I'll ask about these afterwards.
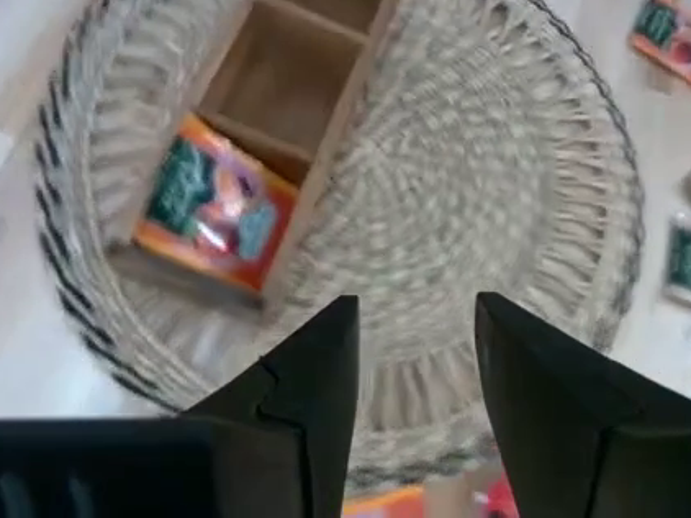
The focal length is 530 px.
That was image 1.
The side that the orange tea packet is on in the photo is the left.
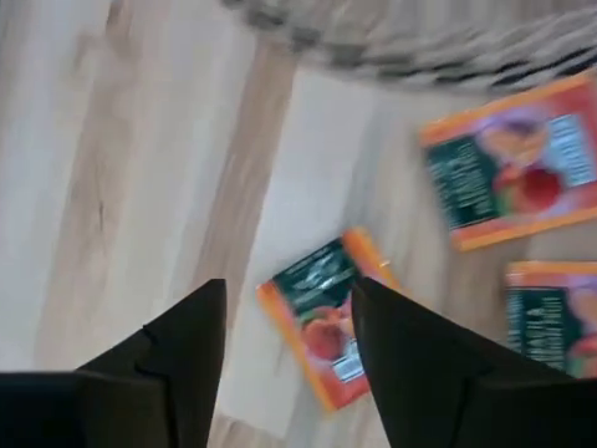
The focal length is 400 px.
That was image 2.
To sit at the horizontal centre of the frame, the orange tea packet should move left.
